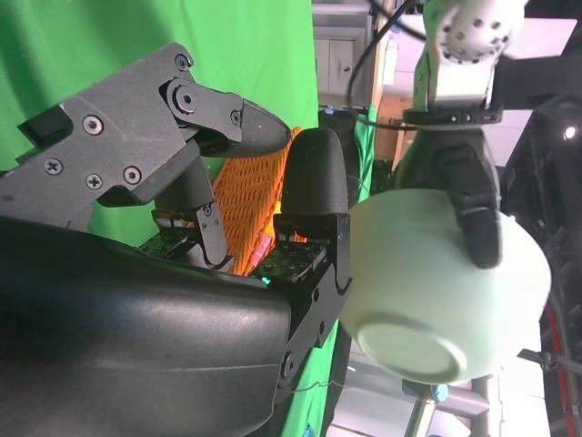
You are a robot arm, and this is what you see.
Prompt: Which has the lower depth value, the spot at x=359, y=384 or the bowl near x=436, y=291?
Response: the bowl near x=436, y=291

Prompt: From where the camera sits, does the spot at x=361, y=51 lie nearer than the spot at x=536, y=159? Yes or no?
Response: yes

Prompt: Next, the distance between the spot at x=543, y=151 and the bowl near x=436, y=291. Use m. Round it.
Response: 5.1 m

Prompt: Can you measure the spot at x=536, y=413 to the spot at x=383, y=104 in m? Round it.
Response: 1.8 m

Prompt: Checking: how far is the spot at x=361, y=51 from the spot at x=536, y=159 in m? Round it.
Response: 3.6 m

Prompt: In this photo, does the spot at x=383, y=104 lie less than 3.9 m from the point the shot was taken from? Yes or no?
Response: yes

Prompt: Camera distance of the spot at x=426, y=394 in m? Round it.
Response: 1.3 m

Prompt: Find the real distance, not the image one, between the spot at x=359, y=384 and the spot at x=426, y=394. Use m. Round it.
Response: 0.3 m

